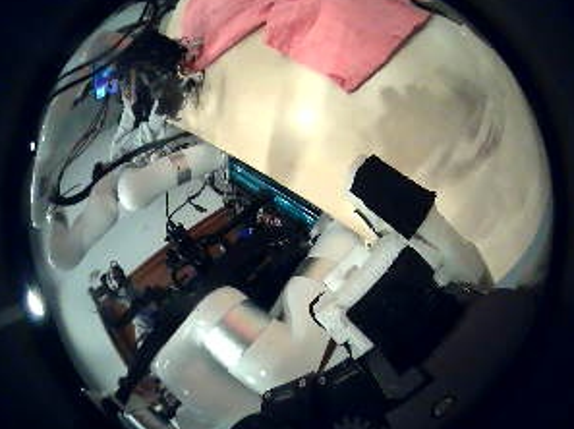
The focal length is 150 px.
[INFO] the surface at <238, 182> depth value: 46.4 centimetres
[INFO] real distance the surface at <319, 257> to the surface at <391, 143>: 19.6 centimetres
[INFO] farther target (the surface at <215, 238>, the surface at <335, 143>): the surface at <215, 238>
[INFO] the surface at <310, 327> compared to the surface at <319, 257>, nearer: the surface at <310, 327>
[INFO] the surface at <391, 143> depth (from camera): 15.0 centimetres
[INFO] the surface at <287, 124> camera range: 21.7 centimetres
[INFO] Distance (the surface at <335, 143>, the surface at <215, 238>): 29.8 centimetres
